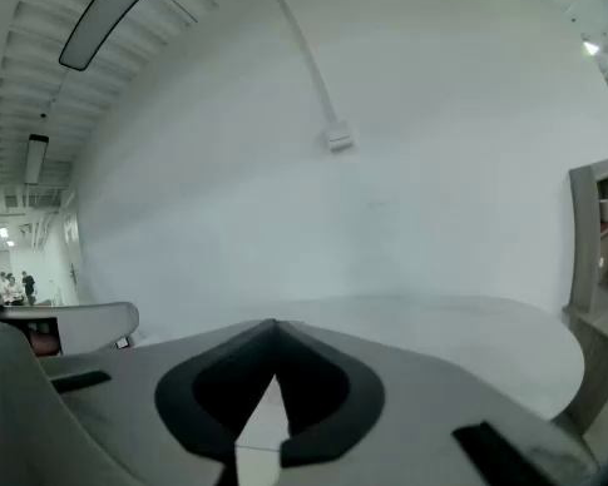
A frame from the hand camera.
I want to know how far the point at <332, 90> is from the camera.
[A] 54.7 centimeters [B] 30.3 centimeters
[A] 54.7 centimeters
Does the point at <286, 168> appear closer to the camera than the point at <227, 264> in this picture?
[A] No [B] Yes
[B] Yes
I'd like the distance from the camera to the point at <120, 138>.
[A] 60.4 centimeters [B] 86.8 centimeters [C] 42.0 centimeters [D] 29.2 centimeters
[B] 86.8 centimeters
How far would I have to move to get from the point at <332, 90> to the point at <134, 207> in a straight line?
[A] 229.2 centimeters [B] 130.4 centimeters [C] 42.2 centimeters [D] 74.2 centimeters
[B] 130.4 centimeters
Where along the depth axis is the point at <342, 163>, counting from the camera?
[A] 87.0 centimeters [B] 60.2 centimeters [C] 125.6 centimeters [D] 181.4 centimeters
[B] 60.2 centimeters
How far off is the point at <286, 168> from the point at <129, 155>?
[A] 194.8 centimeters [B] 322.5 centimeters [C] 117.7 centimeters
[C] 117.7 centimeters
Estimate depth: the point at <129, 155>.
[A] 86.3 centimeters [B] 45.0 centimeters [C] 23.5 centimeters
[A] 86.3 centimeters
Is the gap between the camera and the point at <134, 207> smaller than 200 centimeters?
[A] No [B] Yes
[B] Yes
